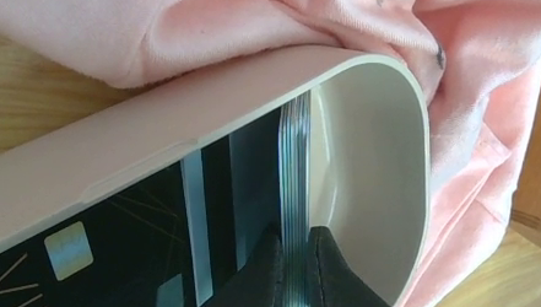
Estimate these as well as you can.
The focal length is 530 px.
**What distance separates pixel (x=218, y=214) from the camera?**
141 mm

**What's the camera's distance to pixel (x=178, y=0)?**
123 mm

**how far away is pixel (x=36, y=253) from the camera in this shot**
108 mm

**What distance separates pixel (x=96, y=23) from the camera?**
112 mm

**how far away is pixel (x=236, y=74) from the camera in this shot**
135 mm

